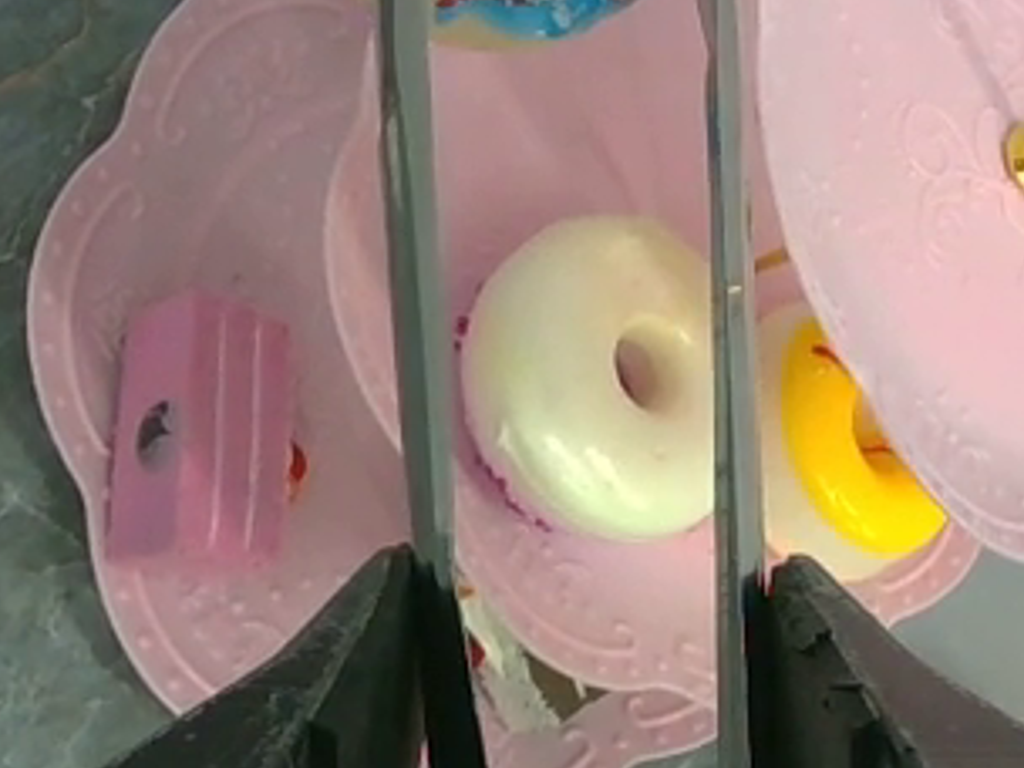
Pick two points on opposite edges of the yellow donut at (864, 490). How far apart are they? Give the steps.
Actual size ≈ 5.4 cm
Opposite edges: (785, 367), (908, 552)
Size in pixels = sqrt((908 - 785)^2 + (552 - 367)^2) = 222 px
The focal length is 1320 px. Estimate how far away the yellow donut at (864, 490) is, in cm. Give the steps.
Distance = focal length * actual size / size in pixels = 1320 * 5.4 / 222 = 32.1 cm
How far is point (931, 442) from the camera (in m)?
0.21
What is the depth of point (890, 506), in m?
0.31
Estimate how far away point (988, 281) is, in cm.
23.0
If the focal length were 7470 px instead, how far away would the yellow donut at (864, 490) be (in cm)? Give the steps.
Distance = focal length * actual size / size in pixels = 7470 * 5.4 / 222 = 181.7 cm
